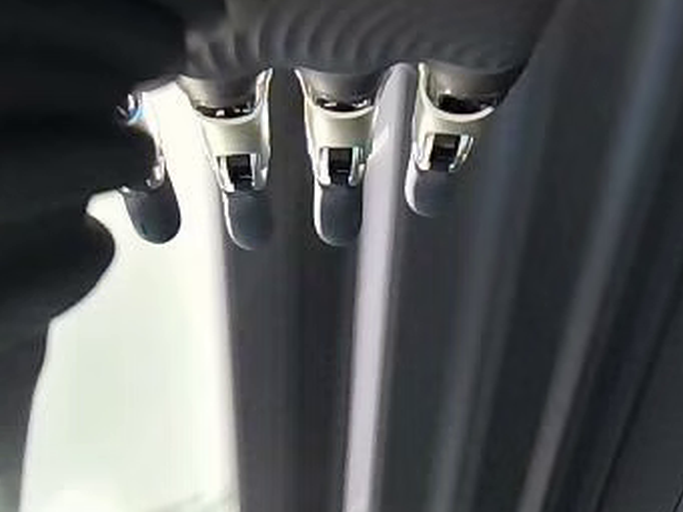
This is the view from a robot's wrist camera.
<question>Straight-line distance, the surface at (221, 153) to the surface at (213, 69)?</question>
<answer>around 9.1 centimetres</answer>
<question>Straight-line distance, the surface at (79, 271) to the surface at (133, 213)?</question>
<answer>around 13.1 centimetres</answer>
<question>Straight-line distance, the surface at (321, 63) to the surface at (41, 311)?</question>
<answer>around 5.0 centimetres</answer>
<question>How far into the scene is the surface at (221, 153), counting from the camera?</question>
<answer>around 17.6 centimetres</answer>
